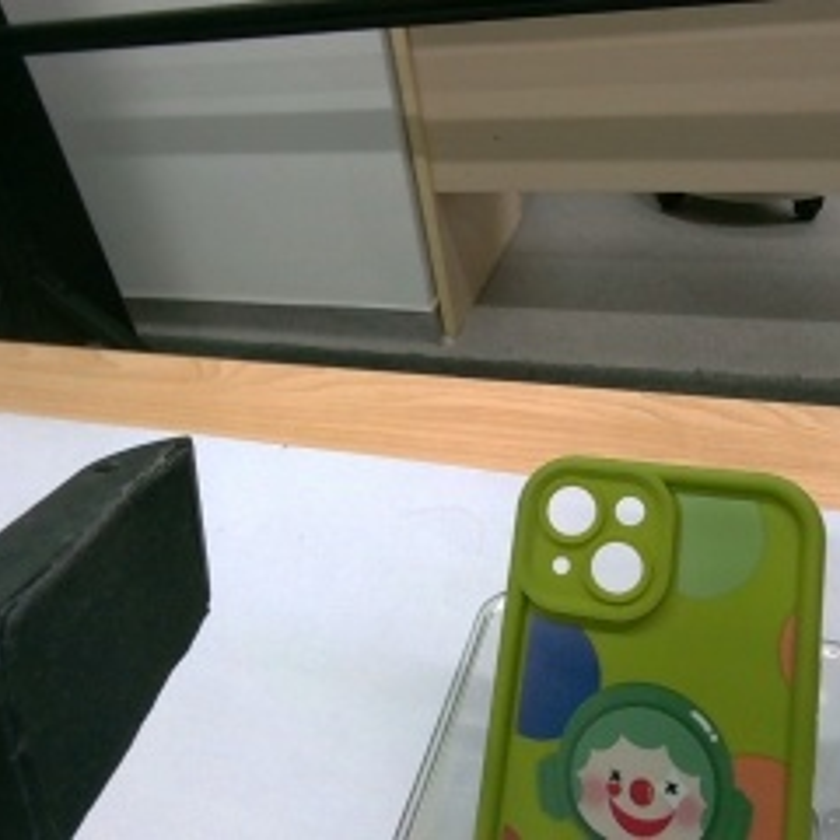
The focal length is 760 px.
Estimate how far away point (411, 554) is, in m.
0.323
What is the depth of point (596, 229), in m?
1.969
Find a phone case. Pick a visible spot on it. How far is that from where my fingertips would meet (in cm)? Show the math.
Where the fingertips would meet: pixel (537, 462), depth ≈ 11.2 cm
Phone case: pixel (656, 673), depth ≈ 18.2 cm
Forward = object depth − fingertip depth = 18.2 − 11.2 = 7.0 cm
Right of the fingertips ≈ 3.4 cm
Down from the fingertips ≈ 5.5 cm
Straight-line distance = √(forward² + right² + down²) = √(7.0² + 3.4² + 5.5²) = 9.5 cm
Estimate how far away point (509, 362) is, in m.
1.544
